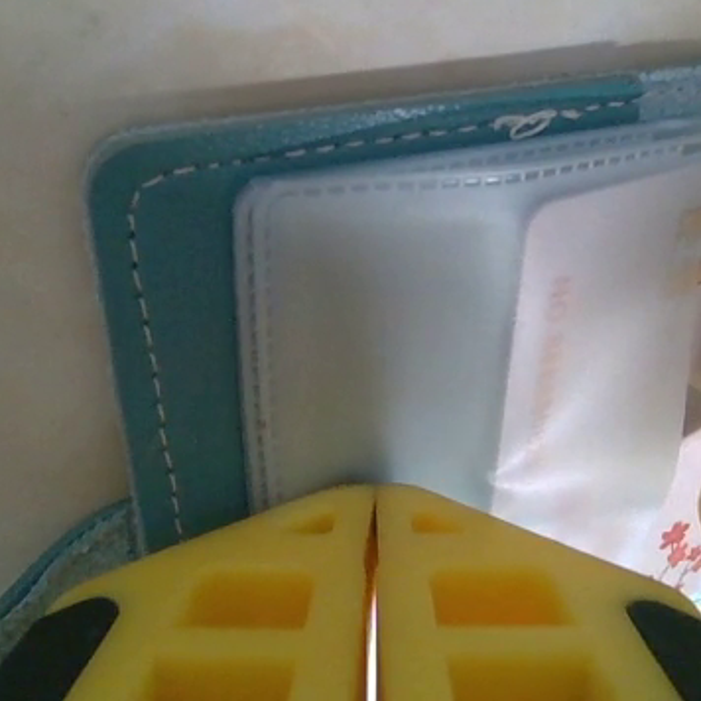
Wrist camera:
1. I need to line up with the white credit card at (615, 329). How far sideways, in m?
Right: 0.030 m
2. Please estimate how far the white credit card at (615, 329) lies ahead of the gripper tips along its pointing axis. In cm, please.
About 1.3 cm
